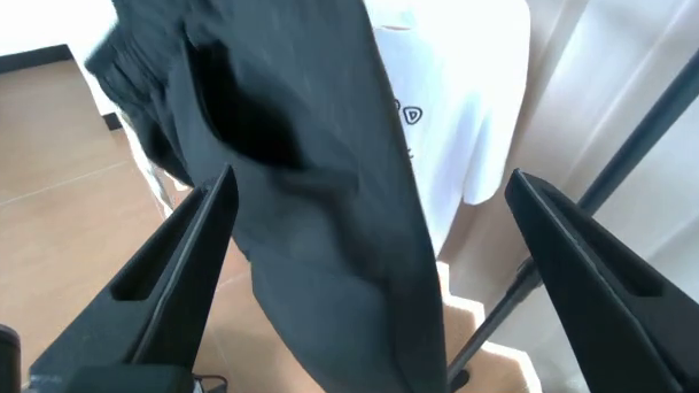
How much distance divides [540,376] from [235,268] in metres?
1.067

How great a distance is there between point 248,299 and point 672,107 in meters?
1.197

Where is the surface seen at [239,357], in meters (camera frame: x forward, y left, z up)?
(1.120, 0.338, -0.495)

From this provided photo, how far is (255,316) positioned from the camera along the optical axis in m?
1.209

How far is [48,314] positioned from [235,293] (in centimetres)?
57.3

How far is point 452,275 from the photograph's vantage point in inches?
52.26

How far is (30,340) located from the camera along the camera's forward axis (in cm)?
108.2

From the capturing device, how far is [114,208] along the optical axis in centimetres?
142.1

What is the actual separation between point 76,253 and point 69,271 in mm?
74

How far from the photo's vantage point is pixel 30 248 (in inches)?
50.21

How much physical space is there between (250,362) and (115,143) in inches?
46.89

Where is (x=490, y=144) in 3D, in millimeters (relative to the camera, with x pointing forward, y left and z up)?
(723, -274, 101)

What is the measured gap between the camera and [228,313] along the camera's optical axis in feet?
3.970

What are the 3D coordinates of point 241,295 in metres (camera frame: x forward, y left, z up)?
(1.254, 0.368, -0.339)

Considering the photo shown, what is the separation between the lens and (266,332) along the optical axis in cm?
117.4

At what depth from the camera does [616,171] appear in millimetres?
337

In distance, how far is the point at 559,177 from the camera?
0.758m
